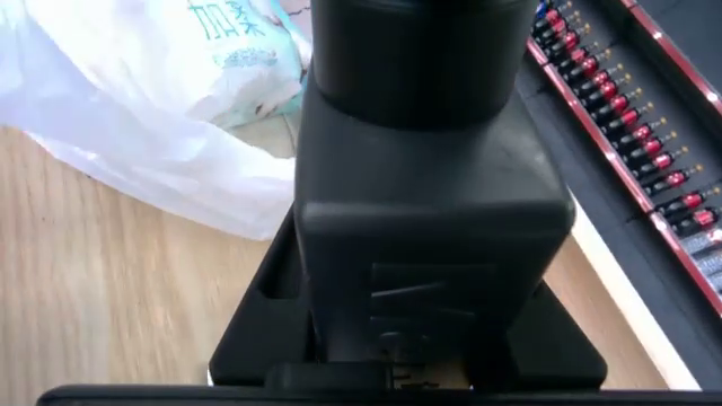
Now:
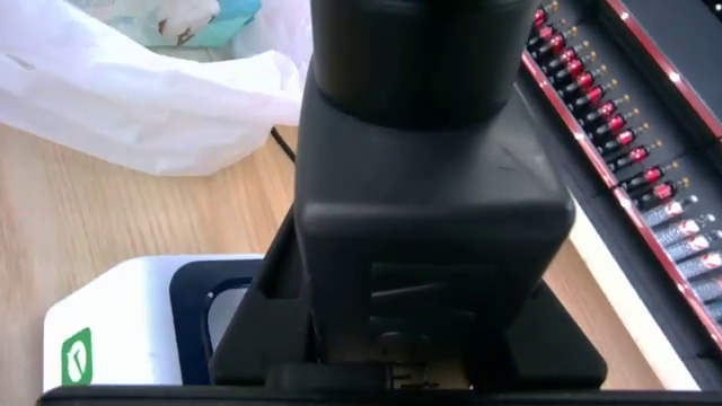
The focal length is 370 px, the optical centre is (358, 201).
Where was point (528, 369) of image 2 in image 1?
on the gripper
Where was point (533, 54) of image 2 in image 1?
[564, 77]
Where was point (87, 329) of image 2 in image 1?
hidden
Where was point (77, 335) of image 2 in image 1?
hidden
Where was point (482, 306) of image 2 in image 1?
on the gripper
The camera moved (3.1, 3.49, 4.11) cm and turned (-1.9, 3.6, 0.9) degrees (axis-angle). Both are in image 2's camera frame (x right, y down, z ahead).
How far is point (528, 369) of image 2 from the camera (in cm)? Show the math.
In image 1: it moves with the camera, so can't triangulate
Depth by eye ≈ 6.6 cm
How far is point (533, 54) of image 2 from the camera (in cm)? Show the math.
In image 1: (564, 77)
Lens distortion: small
With the camera's turn undone = (564, 77) rotated by (1.9, -3.6, -0.9) degrees = (535, 64)
Disparity in y = 64 - 54 = 10 px
Pixels from centre = 64 - 201 = -137 px
Depth = (focal length * move down - pixels from centre * move ahead) / disparity = (370 * 3.49 - (-137) * 4.11) / 10 = (1291.3 - (-563.07)) / 10 = 1854.37 / 10 = 185.4 cm
